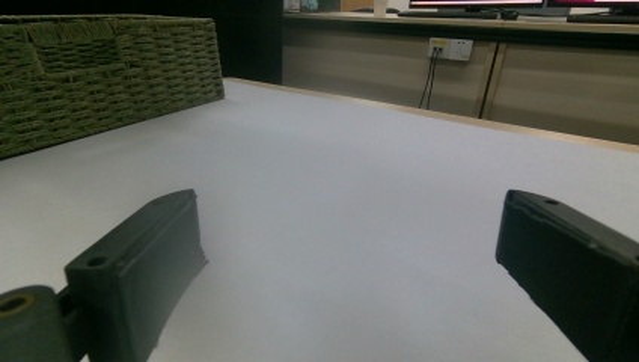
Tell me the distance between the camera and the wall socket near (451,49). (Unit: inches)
about 52.8 inches
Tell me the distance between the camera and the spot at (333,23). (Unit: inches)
about 61.0 inches
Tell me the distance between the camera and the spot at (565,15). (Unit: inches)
about 54.1 inches
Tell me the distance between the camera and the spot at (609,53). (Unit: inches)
about 43.7 inches
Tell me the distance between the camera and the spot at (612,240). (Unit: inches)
about 2.7 inches
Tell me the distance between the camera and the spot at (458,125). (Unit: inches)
about 16.6 inches
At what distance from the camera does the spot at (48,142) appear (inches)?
about 13.8 inches
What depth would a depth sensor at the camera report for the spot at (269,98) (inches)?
about 21.0 inches
